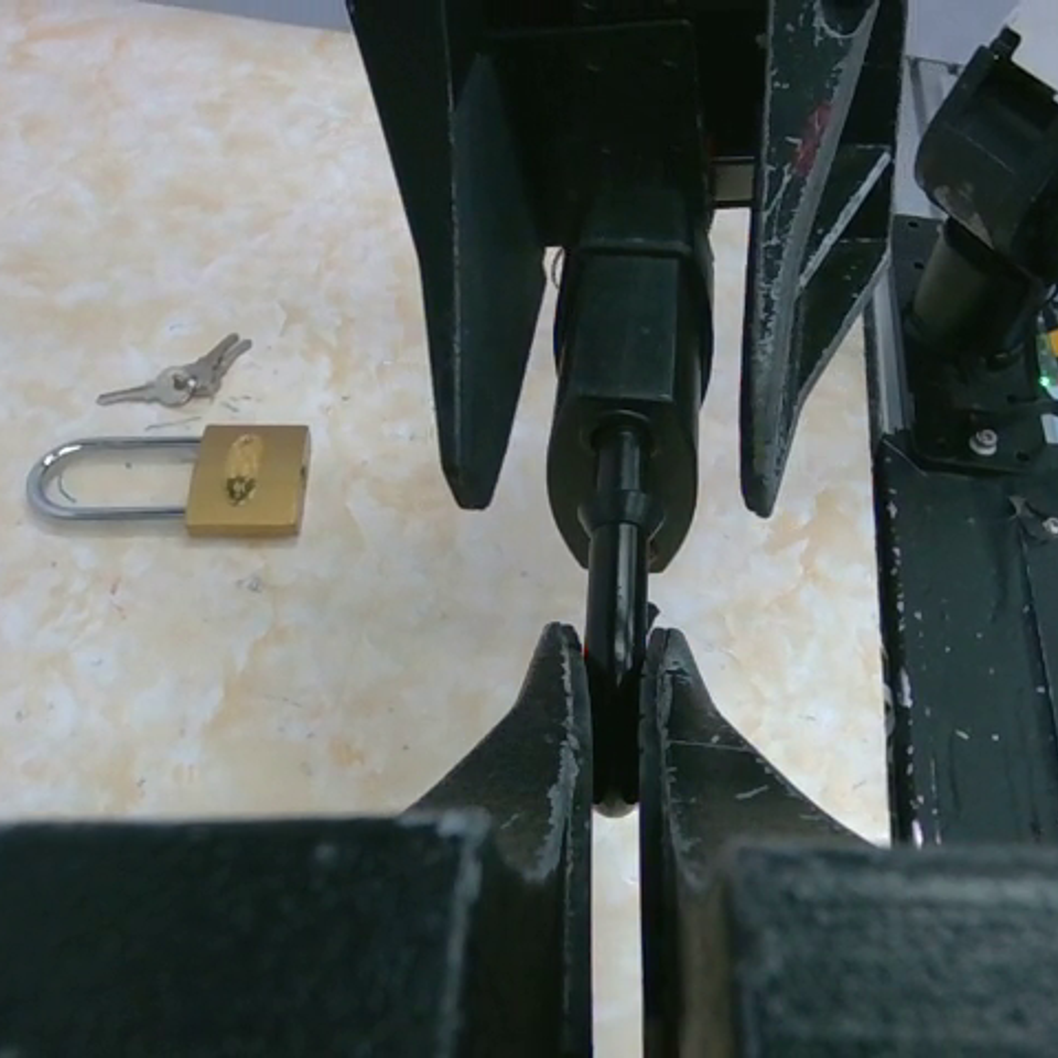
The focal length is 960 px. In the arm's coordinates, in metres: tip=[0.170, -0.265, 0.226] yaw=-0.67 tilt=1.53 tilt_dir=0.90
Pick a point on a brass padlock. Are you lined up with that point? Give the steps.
Brass padlock: pixel (245, 501)
Going straight down, the gripper lands at: (621, 652)
Gap right in the picture: about -0.153 m
Gap up in the picture: about 0.181 m
Picture right, in the arm's axes = (cos(yaw), sin(yaw)) = (cos(-0.67), sin(-0.67)) = (0.784, -0.621)
Picture up, in the arm's axes = (-sin(yaw), cos(yaw)) = (0.621, 0.784)
Move = gap right * picture right + gap up * picture up = -0.153 * (0.784, -0.621) + 0.181 * (0.621, 0.784) = (-0.008, 0.237) m
Target = tip + move = (0.170, -0.265) + (-0.008, 0.237) = (0.162, -0.028) m
Distance to move = sqrt((-0.008)^2 + 0.237^2) = 0.237 m
Lined up (within 0.02 m)? 0.237 >= 0.02, so no
